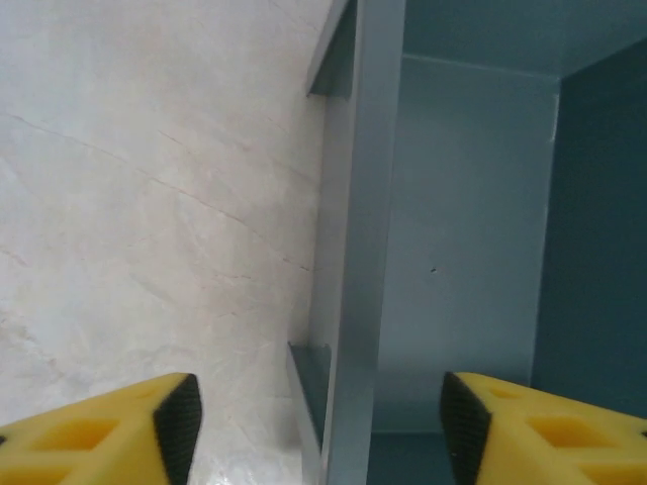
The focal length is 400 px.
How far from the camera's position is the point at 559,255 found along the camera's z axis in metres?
0.213

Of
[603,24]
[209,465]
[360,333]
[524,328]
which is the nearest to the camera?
[360,333]

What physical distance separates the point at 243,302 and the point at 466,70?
171 mm

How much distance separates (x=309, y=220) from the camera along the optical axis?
0.205m

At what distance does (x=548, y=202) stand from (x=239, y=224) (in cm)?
17.1

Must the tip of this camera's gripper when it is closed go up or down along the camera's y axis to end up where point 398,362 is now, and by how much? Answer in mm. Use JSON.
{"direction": "down", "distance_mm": 29}

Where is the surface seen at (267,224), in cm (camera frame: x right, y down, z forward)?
(-2.5, -1.0, 20.1)

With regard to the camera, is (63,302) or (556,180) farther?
(556,180)

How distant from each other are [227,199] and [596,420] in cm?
16.9

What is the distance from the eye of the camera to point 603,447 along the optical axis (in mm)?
58

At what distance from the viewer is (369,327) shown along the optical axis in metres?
0.090

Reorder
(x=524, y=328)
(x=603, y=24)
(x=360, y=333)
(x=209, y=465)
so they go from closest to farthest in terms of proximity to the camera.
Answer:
(x=360, y=333), (x=603, y=24), (x=209, y=465), (x=524, y=328)

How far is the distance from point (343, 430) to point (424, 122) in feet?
0.551

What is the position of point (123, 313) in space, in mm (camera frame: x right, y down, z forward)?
(-95, 34, 193)

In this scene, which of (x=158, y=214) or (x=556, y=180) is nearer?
(x=158, y=214)

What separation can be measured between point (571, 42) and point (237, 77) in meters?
0.162

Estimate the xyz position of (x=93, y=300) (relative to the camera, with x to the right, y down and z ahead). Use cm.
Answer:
(-10.9, 2.8, 19.1)

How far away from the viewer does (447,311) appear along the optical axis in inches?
8.58

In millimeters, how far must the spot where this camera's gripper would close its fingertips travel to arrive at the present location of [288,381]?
119

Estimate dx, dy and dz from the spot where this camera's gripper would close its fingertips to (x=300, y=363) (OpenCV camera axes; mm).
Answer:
(-8, 18, 85)

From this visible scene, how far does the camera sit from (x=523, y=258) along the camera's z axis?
0.728ft

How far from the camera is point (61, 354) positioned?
19.0cm

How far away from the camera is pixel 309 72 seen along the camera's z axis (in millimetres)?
193

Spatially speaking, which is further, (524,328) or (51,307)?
(524,328)

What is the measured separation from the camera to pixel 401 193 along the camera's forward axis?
8.29 inches

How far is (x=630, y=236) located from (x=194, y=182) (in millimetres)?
204

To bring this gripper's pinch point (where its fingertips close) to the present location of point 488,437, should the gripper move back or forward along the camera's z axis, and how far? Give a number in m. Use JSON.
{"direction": "back", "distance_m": 0.024}
